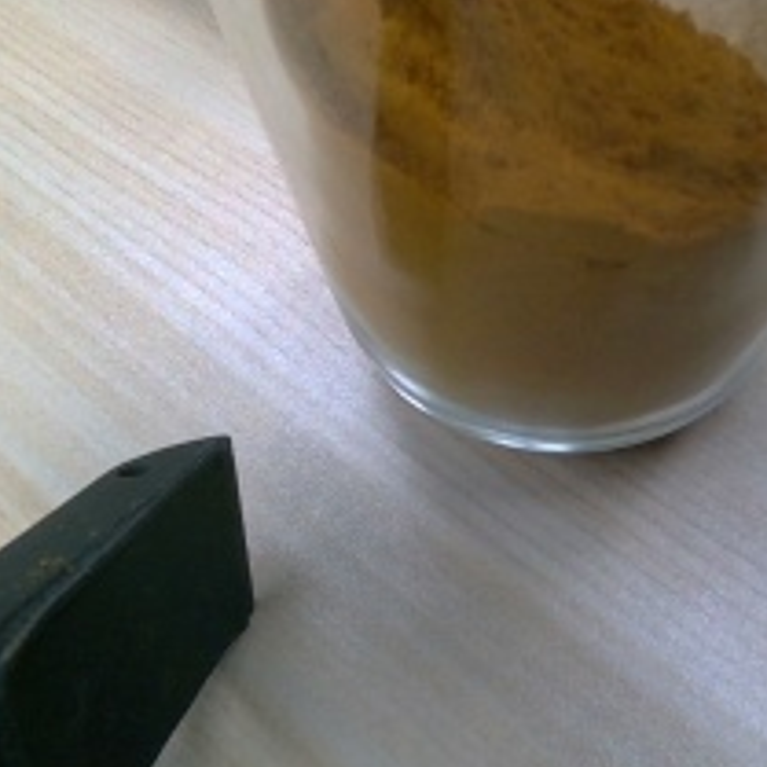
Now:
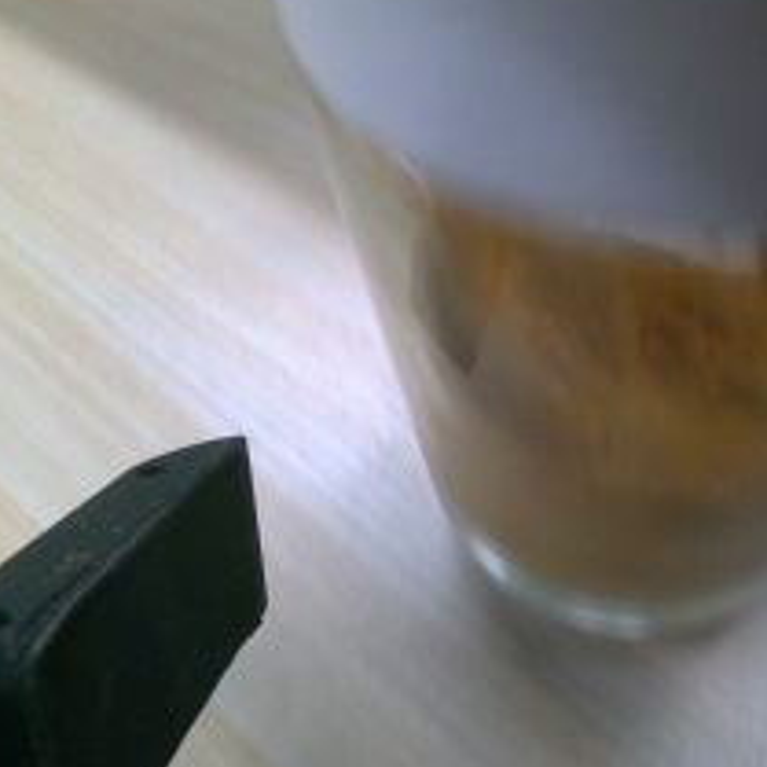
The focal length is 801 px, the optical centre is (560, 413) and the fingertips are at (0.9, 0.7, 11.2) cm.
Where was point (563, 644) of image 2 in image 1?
[483, 476]
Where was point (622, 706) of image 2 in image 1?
[548, 541]
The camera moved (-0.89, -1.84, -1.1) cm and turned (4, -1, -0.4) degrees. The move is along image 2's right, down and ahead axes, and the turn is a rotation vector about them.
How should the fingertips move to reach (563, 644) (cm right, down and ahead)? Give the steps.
Same point in image 1: (483, 476)
Lens distortion: small
Corrected for the turn = (483, 476) rotated by (-4, 1, 0.4) degrees = (496, 532)
Disparity in y = 532 - 644 = -112 px
Pixels from centre = 532 - 413 = 119 px
Depth = (focal length · move down - pixels from centre · move ahead) / disparity = (801 · (-1.84) - 119 · (-1.1)) / (-112) = (-1473.84 - (-130.9)) / (-112) = -1342.94 / (-112) = 12.0 cm
Right of the camera = (x - centre x) · depth / focal length = (563 - 560) · 12.0 / 801 = 0.0 cm
Down from the camera = (y - centre y) · depth / focal length = (644 - 413) · 12.0 / 801 = 3.5 cm
Offset = (right, down, depth) - fingertips = (0.0, 3.5, 12.0) - (0.9, 0.7, 11.2) = (-0.9, 2.8, 0.8) cm
Between the fingers? no
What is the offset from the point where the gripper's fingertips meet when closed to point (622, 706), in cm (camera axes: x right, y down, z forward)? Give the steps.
Same point in image 1: (548, 541)
Lens distortion: small
Corrected for the turn = (548, 541) rotated by (-4, 1, 0.4) degrees = (561, 599)
Disparity in y = 599 - 706 = -107 px
Pixels from centre = 599 - 413 = 186 px
Depth = (focal length · move down - pixels from centre · move ahead) / disparity = (801 · (-1.84) - 186 · (-1.1)) / (-107) = (-1473.84 - (-204.6)) / (-107) = -1269.24 / (-107) = 11.9 cm
Right of the camera = (x - centre x) · depth / focal length = (622 - 560) · 11.9 / 801 = 0.9 cm
Down from the camera = (y - centre y) · depth / focal length = (706 - 413) · 11.9 / 801 = 4.4 cm
Offset = (right, down, depth) - fingertips = (0.9, 4.4, 11.9) - (0.9, 0.7, 11.2) = (0.0, 3.7, 0.7) cm
Between the fingers? no
